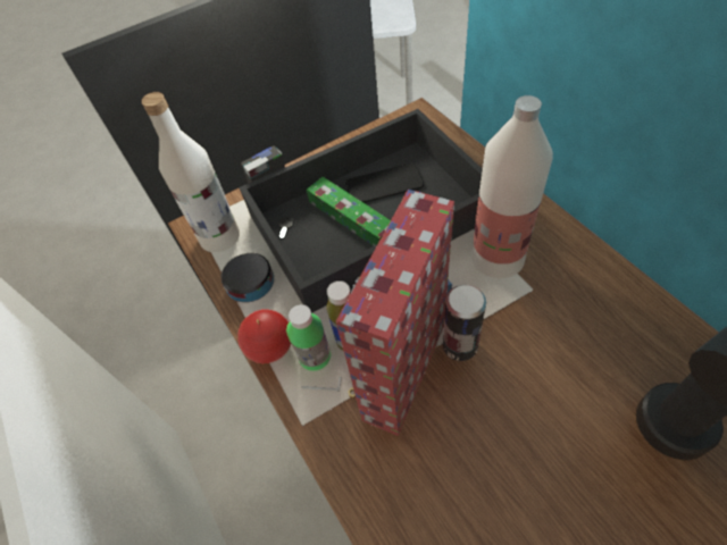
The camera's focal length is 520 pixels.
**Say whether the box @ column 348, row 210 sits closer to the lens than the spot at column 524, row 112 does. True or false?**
false

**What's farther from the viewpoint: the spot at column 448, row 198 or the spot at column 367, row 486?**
Looks like the spot at column 448, row 198.

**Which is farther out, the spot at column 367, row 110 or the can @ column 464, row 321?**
The spot at column 367, row 110, it's more distant.

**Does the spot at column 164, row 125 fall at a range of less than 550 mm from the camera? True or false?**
false

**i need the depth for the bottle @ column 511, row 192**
The depth is 701 mm.

